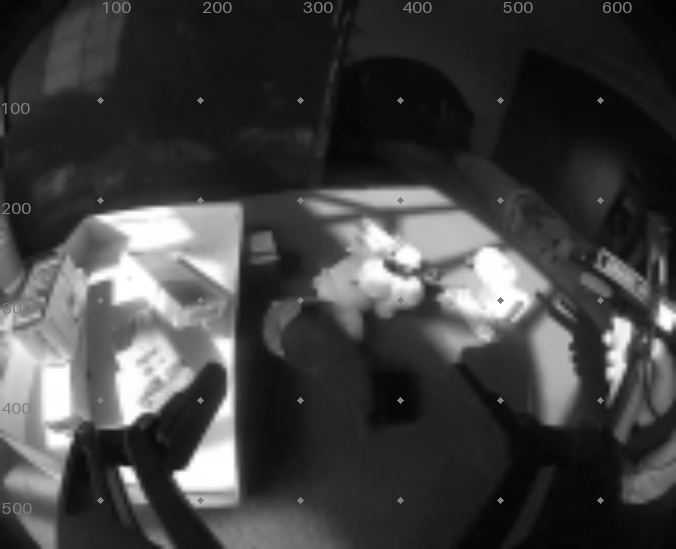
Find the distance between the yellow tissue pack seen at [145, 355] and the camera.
5.8 inches

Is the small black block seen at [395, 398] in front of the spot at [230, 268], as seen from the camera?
Yes

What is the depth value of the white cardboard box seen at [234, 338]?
6.6 inches

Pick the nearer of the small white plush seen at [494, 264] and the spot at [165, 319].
The spot at [165, 319]

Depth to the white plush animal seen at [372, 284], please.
8.9 inches

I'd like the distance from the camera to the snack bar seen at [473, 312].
10.2 inches

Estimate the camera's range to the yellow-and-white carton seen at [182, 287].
7.5 inches

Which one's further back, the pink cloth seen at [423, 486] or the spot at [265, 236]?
The spot at [265, 236]

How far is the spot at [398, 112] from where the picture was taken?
66.0 inches

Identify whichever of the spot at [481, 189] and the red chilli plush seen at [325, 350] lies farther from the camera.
The spot at [481, 189]

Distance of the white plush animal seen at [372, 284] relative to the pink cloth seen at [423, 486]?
7.0 inches

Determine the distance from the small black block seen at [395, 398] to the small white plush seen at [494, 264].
9.6 inches

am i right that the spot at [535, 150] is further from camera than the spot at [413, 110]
Yes

